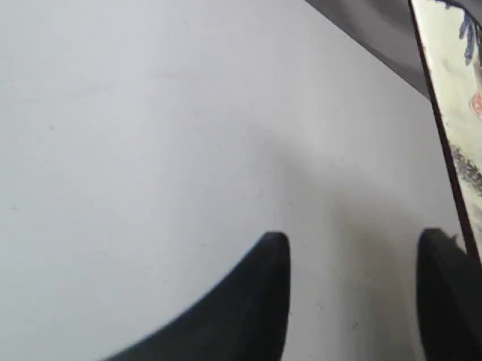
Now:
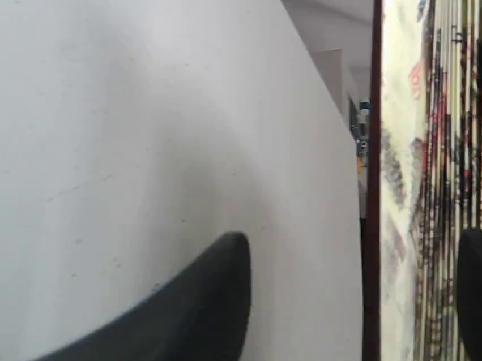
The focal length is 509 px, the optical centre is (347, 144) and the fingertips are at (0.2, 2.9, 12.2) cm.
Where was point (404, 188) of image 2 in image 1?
out of view
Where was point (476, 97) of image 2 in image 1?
out of view
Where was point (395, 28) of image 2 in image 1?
[443, 76]
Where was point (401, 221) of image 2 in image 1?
out of view
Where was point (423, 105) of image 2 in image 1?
out of view
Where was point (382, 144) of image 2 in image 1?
[453, 155]
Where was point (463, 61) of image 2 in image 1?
out of view
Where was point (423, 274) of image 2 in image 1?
out of view
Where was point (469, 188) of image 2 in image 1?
out of view
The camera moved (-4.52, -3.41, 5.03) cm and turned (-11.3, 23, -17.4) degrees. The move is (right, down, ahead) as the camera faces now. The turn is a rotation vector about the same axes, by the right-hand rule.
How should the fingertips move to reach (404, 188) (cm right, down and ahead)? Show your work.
Match in image 1: out of view, so can't triangulate
Estimated depth ≈ 15.5 cm
Right of the camera = (x − centre x) × depth / focal length = (404 − 347) × 15.5 / 509 = 1.7 cm
Down from the camera = (y − centre y) × depth / focal length = (188 − 144) × 15.5 / 509 = 1.3 cm
From the fingertips = (right, down, depth) − fingertips = (1.7, 1.3, 15.5) − (0.2, 2.9, 12.2) = (1.5, -1.6, 3.3) cm
Between the fingers? no
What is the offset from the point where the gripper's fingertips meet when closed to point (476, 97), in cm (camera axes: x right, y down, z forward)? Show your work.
Match in image 1: out of view, so can't triangulate
Estimated depth ≈ 18.5 cm
Right of the camera = (x − centre x) × depth / focal length = (476 − 347) × 18.5 / 509 = 4.7 cm
Down from the camera = (y − centre y) × depth / focal length = (97 − 144) × 18.5 / 509 = -1.7 cm
From the fingertips = (right, down, depth) − fingertips = (4.7, -1.7, 18.5) − (0.2, 2.9, 12.2) = (4.5, -4.6, 6.3) cm
Between the fingers? no
